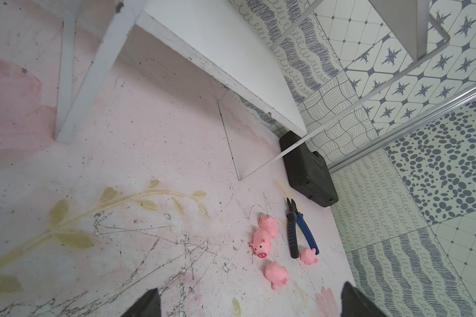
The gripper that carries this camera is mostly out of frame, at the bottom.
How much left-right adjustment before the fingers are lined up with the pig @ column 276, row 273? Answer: Right by 4.1 cm.
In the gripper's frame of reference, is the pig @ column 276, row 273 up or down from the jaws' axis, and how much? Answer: Down by 20.6 cm.
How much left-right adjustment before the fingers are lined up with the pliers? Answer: Right by 10.5 cm.
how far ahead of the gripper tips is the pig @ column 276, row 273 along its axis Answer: ~19.3 cm.
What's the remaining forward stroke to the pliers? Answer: ~36.1 cm.
